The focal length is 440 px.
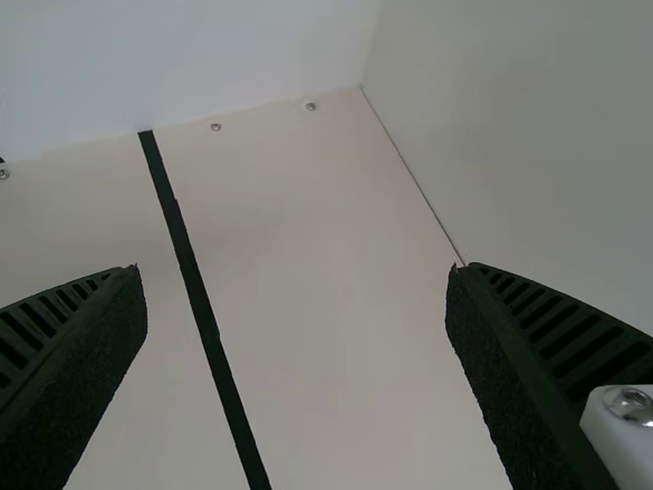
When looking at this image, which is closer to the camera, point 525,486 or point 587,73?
point 525,486

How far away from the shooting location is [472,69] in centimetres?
44.3

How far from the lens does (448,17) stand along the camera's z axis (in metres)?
0.452

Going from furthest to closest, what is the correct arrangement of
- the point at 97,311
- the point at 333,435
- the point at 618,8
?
the point at 333,435 > the point at 618,8 > the point at 97,311

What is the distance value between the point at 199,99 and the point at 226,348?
0.320m

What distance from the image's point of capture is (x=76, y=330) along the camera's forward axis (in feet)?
0.284

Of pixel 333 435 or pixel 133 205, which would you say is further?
pixel 133 205

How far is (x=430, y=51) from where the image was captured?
49.4 cm

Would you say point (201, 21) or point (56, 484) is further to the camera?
point (201, 21)

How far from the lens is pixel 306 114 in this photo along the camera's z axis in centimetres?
62.2

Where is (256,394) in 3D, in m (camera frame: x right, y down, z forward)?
(-0.071, 0.151, 0.441)

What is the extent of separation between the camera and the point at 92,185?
523 mm

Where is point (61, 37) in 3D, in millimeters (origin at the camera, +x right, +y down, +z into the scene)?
(-260, -204, 429)

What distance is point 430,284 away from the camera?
1.724ft

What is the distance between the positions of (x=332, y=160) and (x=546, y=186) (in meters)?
0.279

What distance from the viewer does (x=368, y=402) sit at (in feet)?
1.484

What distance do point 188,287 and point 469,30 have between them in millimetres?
394

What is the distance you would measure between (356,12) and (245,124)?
0.661 feet

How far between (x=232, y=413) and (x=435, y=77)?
0.424 metres

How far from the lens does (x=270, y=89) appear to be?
1.971ft

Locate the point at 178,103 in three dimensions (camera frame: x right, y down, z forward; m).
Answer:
(-0.188, -0.180, 0.556)

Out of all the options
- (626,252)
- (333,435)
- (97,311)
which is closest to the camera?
(97,311)

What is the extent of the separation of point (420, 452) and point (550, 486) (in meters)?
0.416
